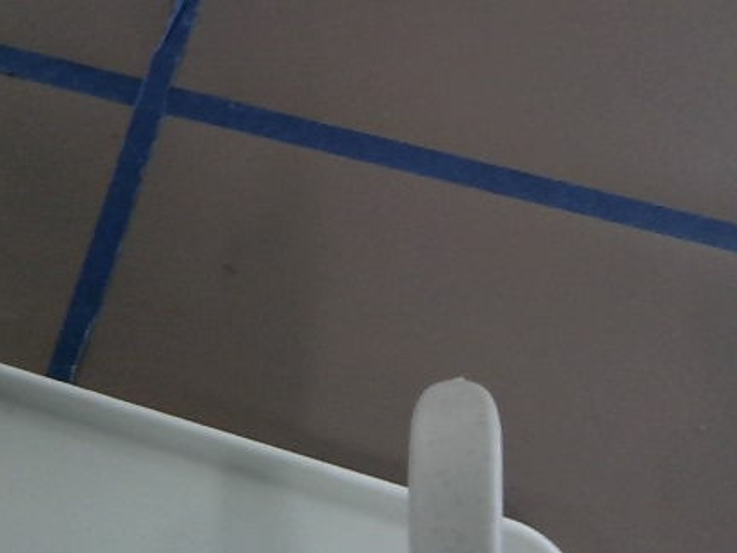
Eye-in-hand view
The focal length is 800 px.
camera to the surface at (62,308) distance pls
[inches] 10.1 in
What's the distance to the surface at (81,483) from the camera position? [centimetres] 24.6 cm
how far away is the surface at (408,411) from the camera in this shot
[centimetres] 25.9 cm
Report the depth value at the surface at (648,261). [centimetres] 27.2 cm
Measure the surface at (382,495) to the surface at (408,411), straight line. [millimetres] 28 mm
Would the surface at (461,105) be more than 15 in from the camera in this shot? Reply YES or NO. NO
